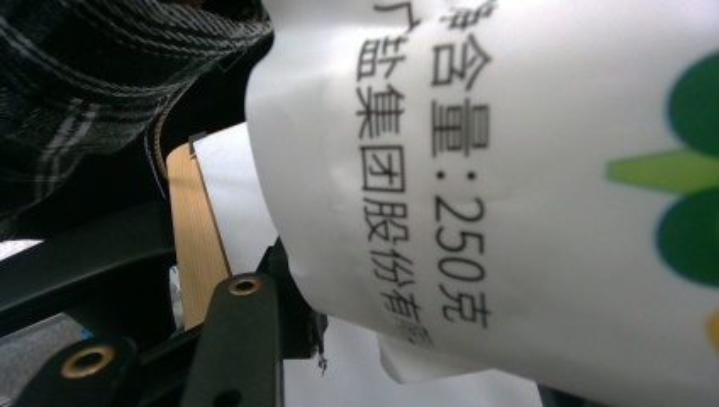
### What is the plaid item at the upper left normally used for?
It appears to be fabric of the kind normally used for clothing.

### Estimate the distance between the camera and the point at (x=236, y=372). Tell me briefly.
Roughly 5.9 cm from the viewpoint.

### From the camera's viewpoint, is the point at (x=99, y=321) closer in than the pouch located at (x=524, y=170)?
no

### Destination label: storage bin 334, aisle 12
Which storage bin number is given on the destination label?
The storage bin number is 334.

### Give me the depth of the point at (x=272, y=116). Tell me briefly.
Close to 6.6 cm.

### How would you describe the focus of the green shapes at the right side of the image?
The green shapes appear soft and slightly out of focus.

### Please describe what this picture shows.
The picture shows a white printed package with Chinese characters and green shapes close to the camera, with black gripper parts at the lower left, dark plaid fabric at the upper left, and a wood-coloured surface with a white sheet behind.

